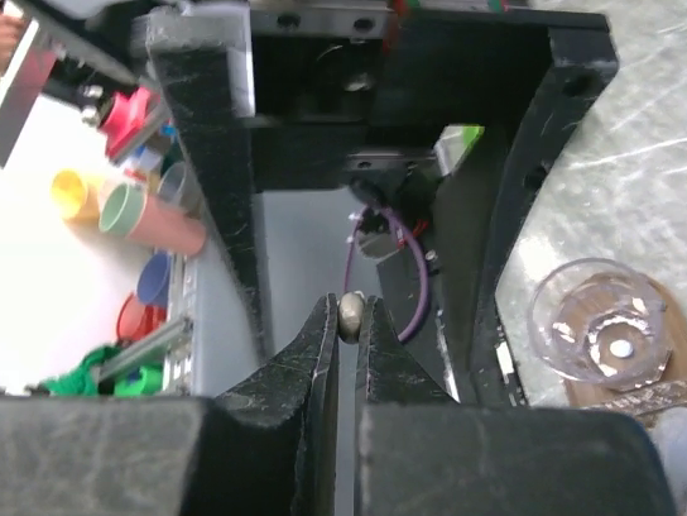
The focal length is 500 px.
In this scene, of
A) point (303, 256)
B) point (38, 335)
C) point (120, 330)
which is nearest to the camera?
point (303, 256)

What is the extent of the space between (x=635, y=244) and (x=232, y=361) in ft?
1.805

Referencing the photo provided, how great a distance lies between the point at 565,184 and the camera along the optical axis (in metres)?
0.485

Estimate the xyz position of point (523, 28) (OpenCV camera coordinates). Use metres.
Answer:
(0.048, -0.061, 0.128)

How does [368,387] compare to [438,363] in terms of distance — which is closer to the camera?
[368,387]

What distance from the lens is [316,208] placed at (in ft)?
2.407

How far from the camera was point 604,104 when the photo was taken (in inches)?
19.11

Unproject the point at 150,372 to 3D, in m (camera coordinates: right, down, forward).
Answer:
(-0.337, 0.201, 0.893)

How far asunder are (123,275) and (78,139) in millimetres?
701

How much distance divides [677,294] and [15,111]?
934 mm

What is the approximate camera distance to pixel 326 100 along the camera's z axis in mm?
161

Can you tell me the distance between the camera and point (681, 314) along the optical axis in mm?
359

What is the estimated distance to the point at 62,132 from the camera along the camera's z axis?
8.044 ft

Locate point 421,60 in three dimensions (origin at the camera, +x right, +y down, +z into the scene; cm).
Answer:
(2.2, -5.5, 13.5)

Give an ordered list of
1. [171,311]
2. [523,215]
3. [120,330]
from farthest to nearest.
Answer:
1. [120,330]
2. [171,311]
3. [523,215]

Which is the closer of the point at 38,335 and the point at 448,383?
the point at 448,383

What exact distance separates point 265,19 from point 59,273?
255.3cm

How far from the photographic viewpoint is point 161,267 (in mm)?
2372

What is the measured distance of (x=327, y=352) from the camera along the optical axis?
0.100 metres

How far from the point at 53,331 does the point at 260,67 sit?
2488 mm

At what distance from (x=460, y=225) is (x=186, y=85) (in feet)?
0.402

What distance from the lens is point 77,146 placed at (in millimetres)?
2484

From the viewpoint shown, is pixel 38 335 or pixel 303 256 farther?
pixel 38 335
